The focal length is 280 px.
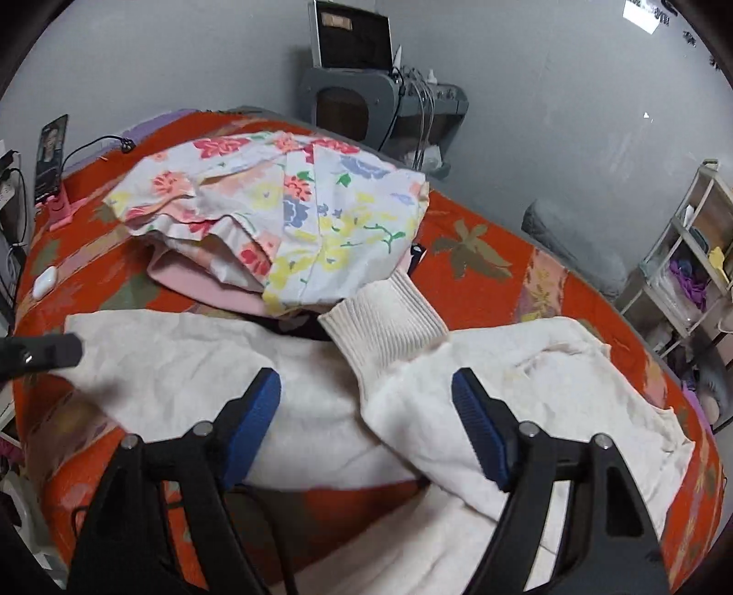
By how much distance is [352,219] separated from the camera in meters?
0.216

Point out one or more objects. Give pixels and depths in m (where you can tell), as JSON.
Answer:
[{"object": "phone stand", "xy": [58, 210]}, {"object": "white earbud case", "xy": [45, 282]}, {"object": "cream knit sweater", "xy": [321, 408], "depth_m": 0.175}, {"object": "grey cabinet", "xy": [367, 105], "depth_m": 0.592}, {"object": "orange floral bed cover", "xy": [481, 284], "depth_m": 0.286}]

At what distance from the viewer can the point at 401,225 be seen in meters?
0.217

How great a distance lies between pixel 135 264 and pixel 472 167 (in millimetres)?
1140

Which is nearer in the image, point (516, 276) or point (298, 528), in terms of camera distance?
point (298, 528)

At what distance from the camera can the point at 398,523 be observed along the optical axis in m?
0.138

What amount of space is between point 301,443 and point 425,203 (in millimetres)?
244

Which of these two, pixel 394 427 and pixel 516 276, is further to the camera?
pixel 516 276

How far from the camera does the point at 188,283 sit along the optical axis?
226 millimetres

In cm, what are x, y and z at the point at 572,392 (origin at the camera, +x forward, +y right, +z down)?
(20.7, 19.7, 9.2)

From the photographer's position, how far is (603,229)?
2.471 ft

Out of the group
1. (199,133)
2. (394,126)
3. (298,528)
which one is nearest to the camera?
(298,528)

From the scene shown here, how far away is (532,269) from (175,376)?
398mm

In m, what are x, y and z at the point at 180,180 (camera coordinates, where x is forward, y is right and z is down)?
(0.219, -0.191, -0.119)

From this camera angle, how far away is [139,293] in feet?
0.721

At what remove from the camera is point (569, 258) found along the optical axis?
1.639 feet

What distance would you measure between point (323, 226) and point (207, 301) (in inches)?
4.91

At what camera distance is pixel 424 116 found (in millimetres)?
651
